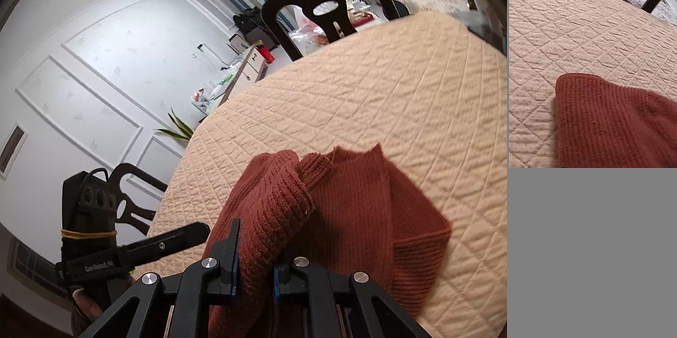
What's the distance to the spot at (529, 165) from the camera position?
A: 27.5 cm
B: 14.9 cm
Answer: B
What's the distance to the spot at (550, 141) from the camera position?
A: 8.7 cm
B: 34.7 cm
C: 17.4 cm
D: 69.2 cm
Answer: C
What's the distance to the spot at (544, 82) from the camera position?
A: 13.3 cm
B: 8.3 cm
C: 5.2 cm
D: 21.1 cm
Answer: D
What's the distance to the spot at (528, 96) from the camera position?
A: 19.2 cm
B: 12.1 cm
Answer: A
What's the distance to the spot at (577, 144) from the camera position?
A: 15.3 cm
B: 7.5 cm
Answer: A
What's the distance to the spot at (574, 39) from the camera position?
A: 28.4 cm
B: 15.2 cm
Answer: A
